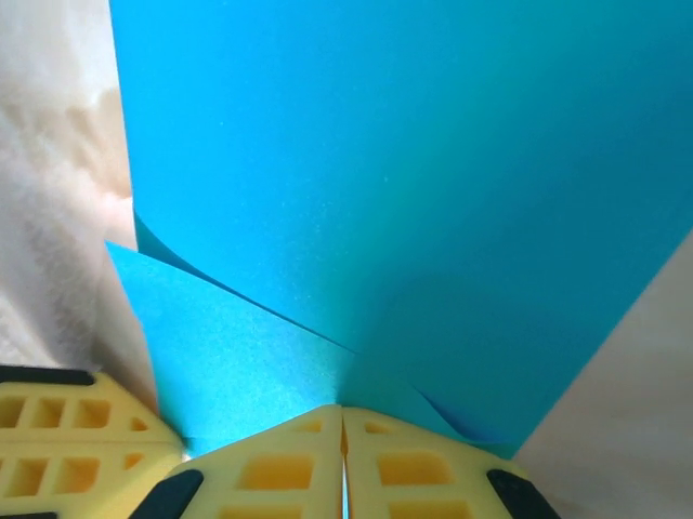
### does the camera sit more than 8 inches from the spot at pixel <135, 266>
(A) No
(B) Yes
A

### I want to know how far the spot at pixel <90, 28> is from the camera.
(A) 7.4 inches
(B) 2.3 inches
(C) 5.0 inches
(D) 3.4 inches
D

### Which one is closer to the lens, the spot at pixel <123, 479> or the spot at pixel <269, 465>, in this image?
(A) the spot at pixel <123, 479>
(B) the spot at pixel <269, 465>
B

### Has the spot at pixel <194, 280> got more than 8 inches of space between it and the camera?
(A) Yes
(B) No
B

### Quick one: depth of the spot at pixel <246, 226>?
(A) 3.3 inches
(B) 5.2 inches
A

